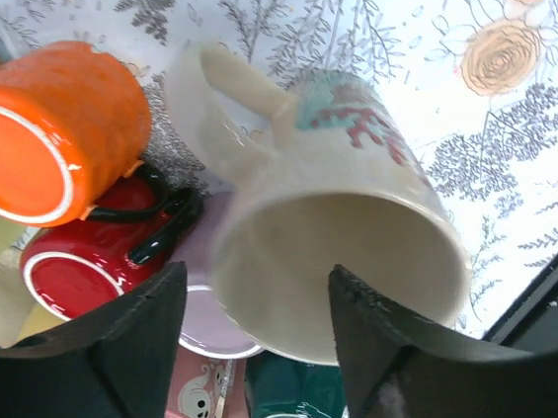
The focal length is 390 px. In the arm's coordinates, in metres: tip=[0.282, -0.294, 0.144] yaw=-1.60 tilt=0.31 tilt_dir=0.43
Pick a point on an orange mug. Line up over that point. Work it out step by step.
Orange mug: at (42, 137)
Spot straight below the gripper: (285, 140)
Gap right in the picture ≈ -0.110 m
Gap up in the picture ≈ 0.029 m
Picture right, in the arm's axes = (cos(yaw), sin(yaw)) = (cos(-1.60), sin(-1.60)) = (-0.029, -1.000)
Picture up, in the arm's axes = (-sin(yaw), cos(yaw)) = (1.000, -0.029)
Move = gap right × picture right + gap up × picture up = -0.110 × (-0.029, -1.000) + 0.029 × (1.000, -0.029) = (0.032, 0.109) m
New position = tip + move = (0.282, -0.294) + (0.032, 0.109) = (0.314, -0.185) m
Distance to move = √(0.032² + 0.109²) = 0.114 m
Lined up already (within 0.02 m)? 0.114 ≥ 0.02, so no
